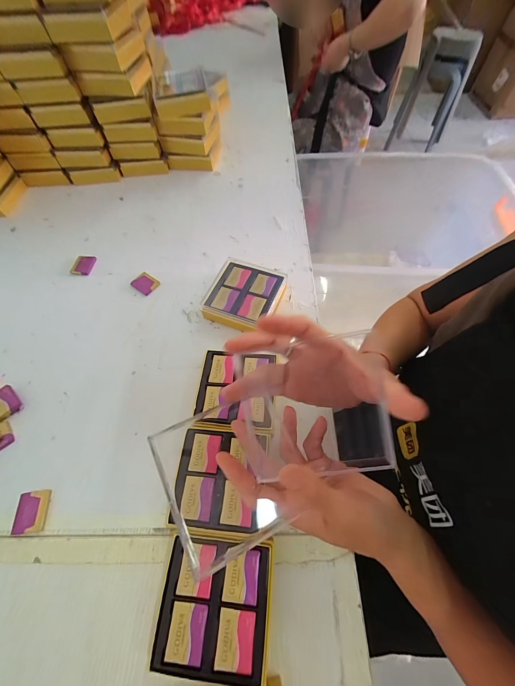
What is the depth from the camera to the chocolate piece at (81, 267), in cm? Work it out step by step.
Edge pixels: (70, 273), (96, 257)
Actual size across the line of sight ≈ 5.2 cm
Apparent size = sqrt((96 - 70)^2 + (273 - 257)^2) = 31 px
Focal length ≈ 270 px
Distance = focal length * actual size / apparent size = 270 * 5.2 / 31 = 45.3 cm
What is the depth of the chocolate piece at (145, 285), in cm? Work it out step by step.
Edge pixels: (137, 291), (152, 276)
Actual size across the line of sight ≈ 3.5 cm
Apparent size = sqrt((152 - 137)^2 + (291 - 276)^2) = 21 px
Distance = focal length * actual size / apparent size = 270 * 3.5 / 21 = 45.0 cm
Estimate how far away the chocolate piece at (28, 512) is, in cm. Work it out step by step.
Edge pixels: (51, 491), (11, 535)
Actual size across the line of sight ≈ 6.5 cm
Apparent size = sqrt((51 - 11)^2 + (535 - 491)^2) = 59 px
Distance = focal length * actual size / apparent size = 270 * 6.5 / 59 = 29.7 cm
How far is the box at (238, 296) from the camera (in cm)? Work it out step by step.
Edge pixels: (211, 285), (277, 308)
Actual size across the line of sight ≈ 10.5 cm
Apparent size = sqrt((277 - 211)^2 + (308 - 285)^2) = 70 px
Distance = focal length * actual size / apparent size = 270 * 10.5 / 70 = 40.5 cm
